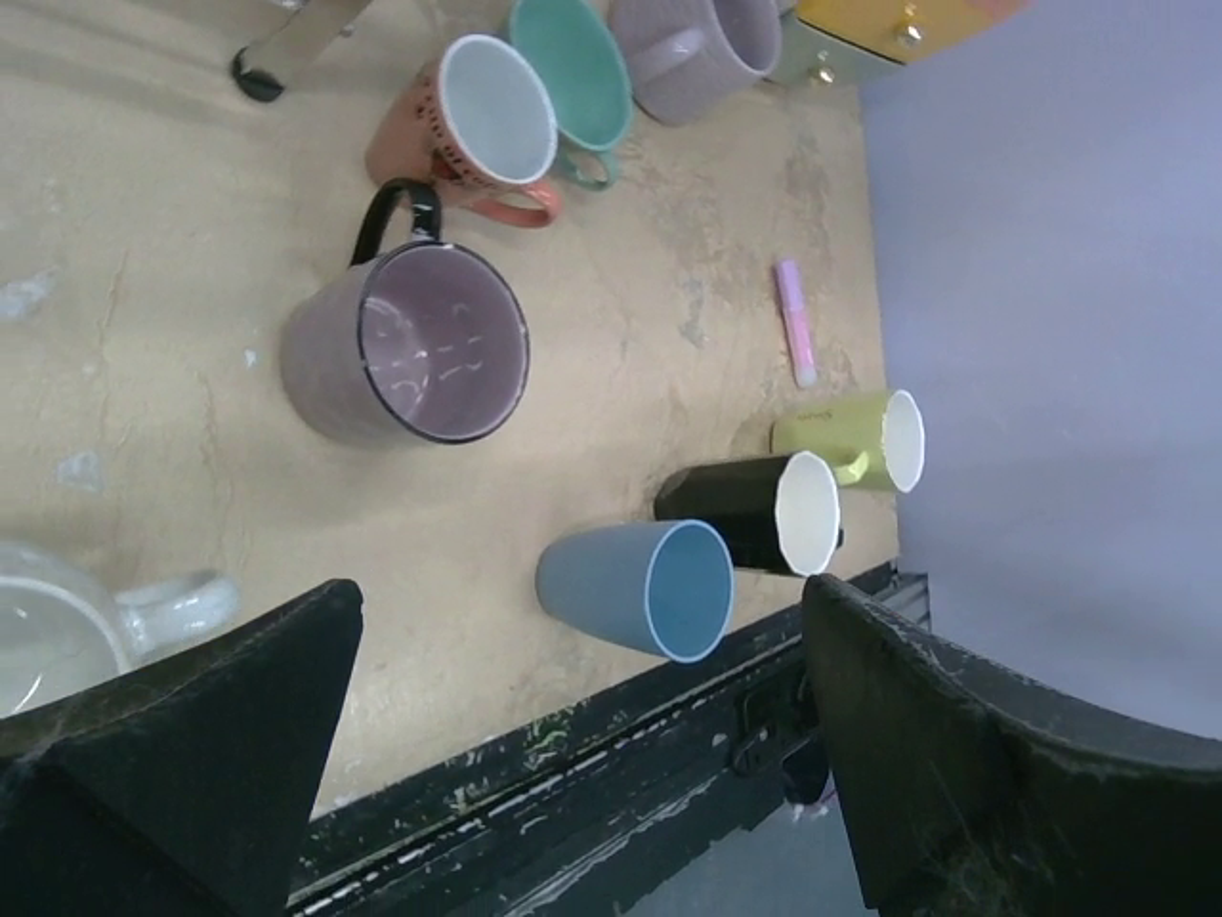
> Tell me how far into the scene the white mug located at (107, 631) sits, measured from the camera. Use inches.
About 9.1 inches
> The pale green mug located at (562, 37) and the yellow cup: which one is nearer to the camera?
The pale green mug
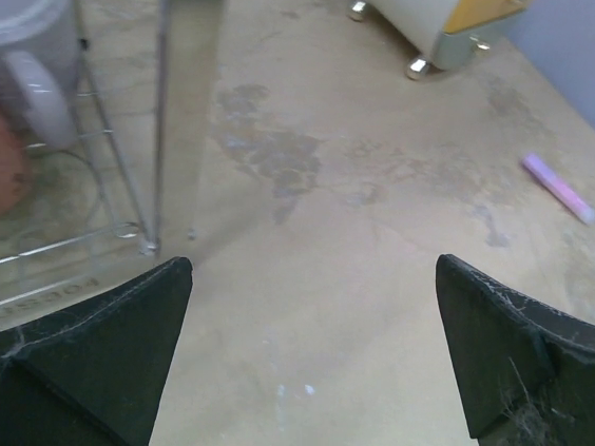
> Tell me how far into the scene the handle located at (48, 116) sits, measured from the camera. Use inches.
About 9.4 inches
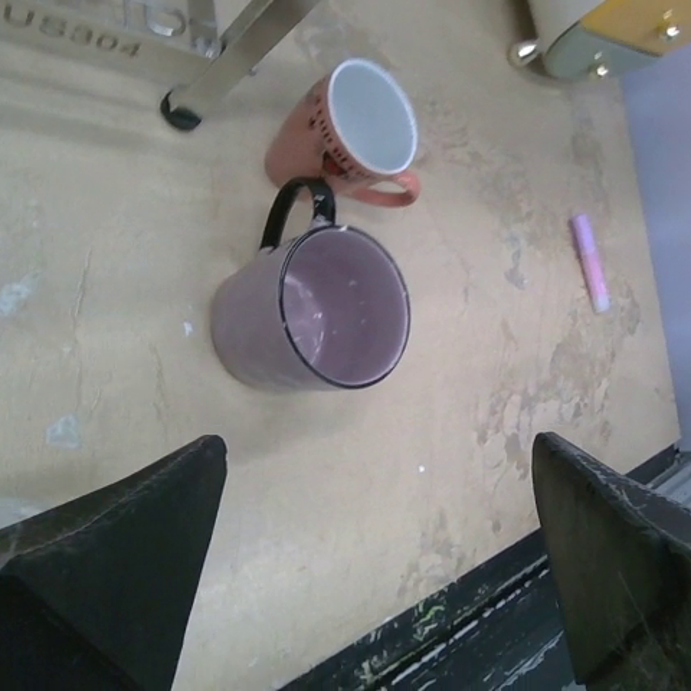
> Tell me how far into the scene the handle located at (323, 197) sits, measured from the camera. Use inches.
About 12.2 inches
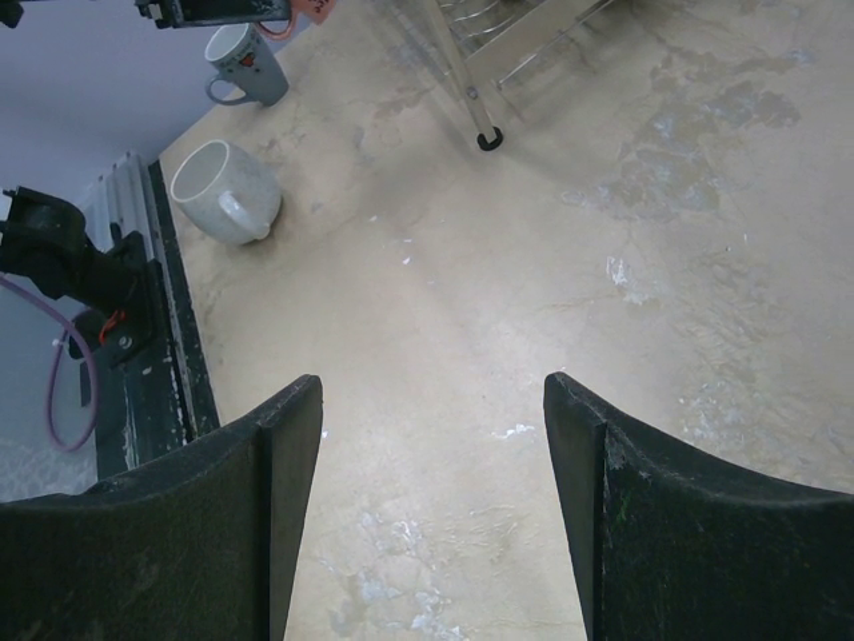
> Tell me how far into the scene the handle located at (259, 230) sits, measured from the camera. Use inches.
About 20.4 inches
